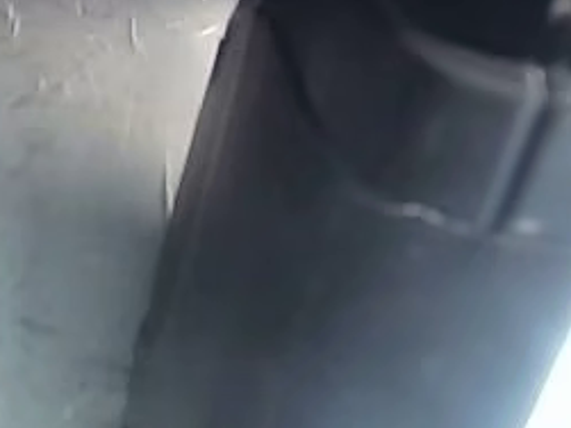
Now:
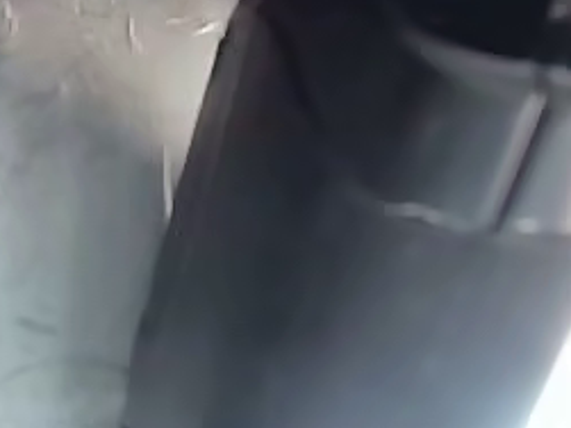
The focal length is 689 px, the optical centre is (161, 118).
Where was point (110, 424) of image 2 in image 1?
on the gripper
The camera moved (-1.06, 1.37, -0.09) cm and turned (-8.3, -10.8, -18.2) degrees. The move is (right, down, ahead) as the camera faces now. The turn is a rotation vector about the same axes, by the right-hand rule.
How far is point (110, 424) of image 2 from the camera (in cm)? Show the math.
Same point in image 1: it moves with the camera, so can't triangulate
Depth ≈ 8.7 cm
